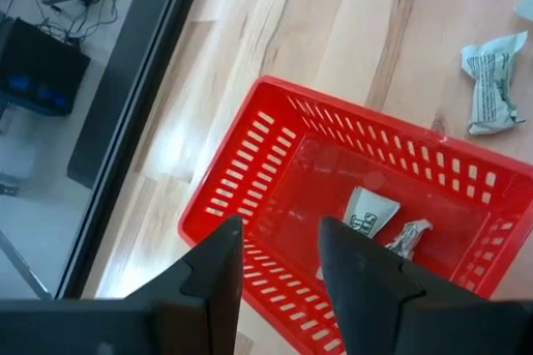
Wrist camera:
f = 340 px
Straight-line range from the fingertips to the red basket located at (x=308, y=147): 13.3 centimetres.
